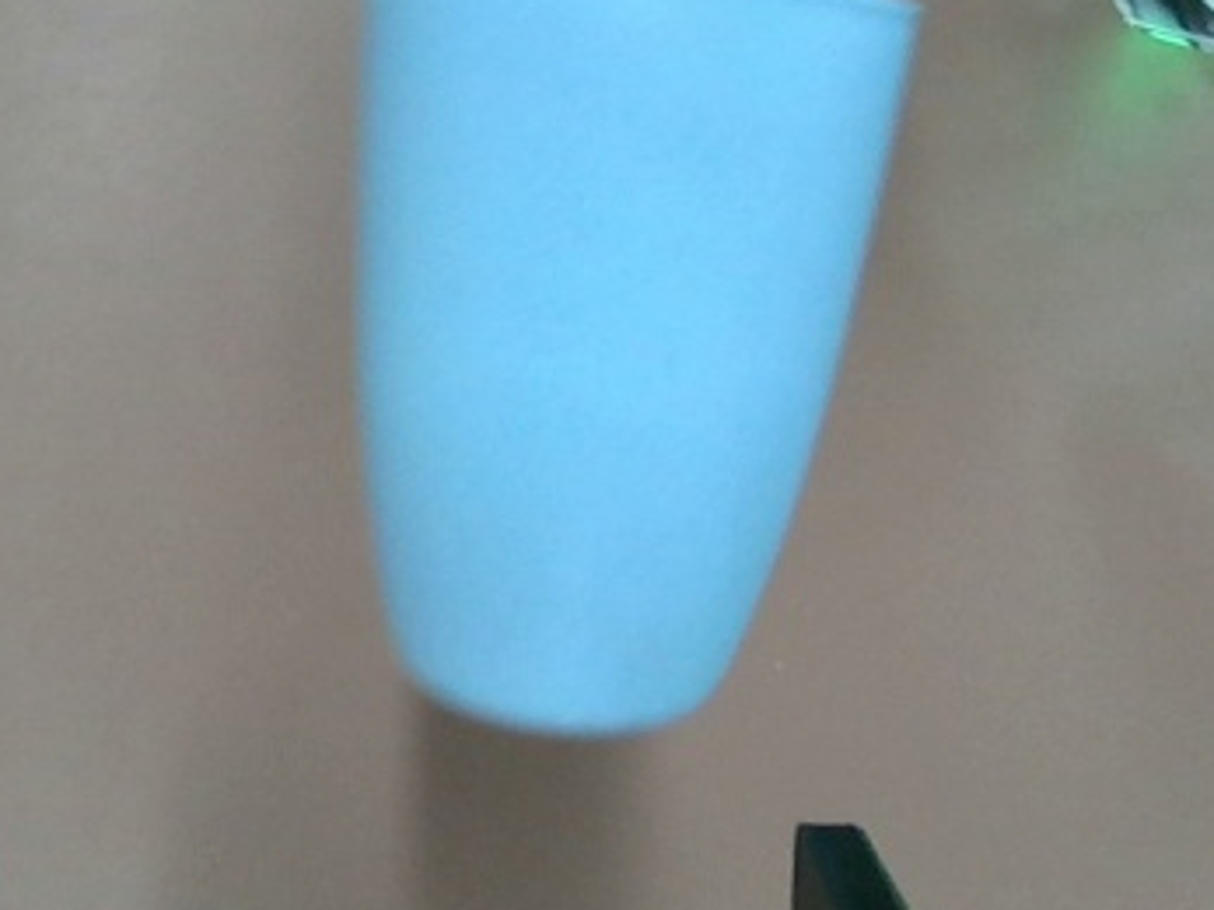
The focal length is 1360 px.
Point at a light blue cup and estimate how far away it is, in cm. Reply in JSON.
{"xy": [624, 152], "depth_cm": 17.1}
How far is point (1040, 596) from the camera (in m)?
0.59
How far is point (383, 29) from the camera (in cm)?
18.5
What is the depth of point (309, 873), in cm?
44.8
